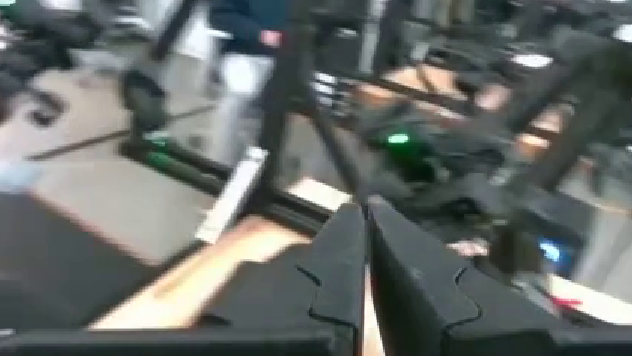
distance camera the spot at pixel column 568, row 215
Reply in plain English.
Close to 203.9 cm.
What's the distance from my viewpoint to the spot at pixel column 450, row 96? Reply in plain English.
176.9 cm or so.
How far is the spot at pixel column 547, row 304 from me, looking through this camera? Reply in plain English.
Depth: 64.5 cm.
